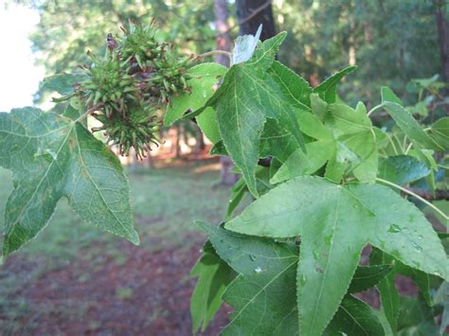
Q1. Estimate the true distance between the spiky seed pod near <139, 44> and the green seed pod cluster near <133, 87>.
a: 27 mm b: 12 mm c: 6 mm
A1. a

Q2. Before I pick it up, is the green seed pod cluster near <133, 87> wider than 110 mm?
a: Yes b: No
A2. b

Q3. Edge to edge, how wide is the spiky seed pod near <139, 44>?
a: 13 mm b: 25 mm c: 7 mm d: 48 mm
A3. b

